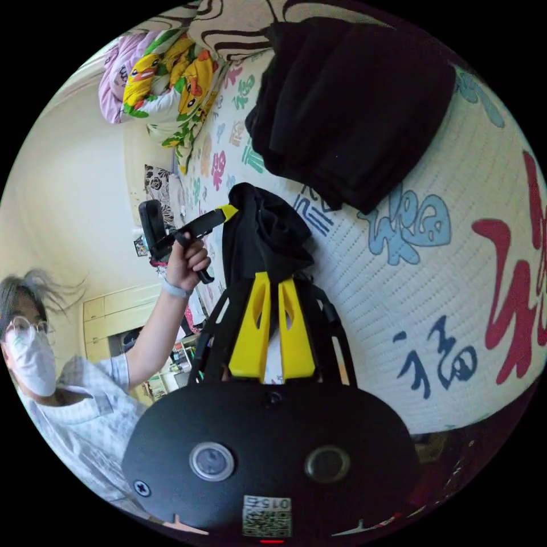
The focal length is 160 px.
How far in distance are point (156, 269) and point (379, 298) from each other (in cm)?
254.4

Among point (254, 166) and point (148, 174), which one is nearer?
point (254, 166)

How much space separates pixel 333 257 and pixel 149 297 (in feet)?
10.682

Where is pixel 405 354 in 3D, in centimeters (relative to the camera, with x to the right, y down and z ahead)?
(13.6, 8.2, 12.2)

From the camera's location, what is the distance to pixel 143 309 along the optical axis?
223.7 centimetres

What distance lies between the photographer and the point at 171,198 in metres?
1.165

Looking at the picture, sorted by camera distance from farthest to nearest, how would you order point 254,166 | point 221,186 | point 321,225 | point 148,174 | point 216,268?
point 148,174 → point 216,268 → point 221,186 → point 254,166 → point 321,225

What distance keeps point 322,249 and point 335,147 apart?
11.4cm

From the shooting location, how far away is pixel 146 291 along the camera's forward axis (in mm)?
2367

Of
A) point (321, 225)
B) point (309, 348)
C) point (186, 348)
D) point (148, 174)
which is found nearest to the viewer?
point (309, 348)

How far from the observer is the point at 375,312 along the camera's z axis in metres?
0.147

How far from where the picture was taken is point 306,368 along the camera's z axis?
0.197ft

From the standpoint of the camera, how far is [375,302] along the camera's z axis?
14.6cm

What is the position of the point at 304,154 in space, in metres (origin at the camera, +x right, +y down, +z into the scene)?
(0.024, -0.102, 0.111)

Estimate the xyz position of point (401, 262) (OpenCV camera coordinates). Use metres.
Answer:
(0.113, -0.012, 0.118)

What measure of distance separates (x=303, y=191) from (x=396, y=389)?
275 millimetres

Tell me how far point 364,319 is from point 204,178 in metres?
0.662

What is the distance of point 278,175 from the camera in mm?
171

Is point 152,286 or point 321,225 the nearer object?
point 321,225

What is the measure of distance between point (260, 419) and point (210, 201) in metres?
0.579

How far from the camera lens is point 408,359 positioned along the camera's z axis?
4.70 inches

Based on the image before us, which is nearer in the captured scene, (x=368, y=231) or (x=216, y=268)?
(x=368, y=231)

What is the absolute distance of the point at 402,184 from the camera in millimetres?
99
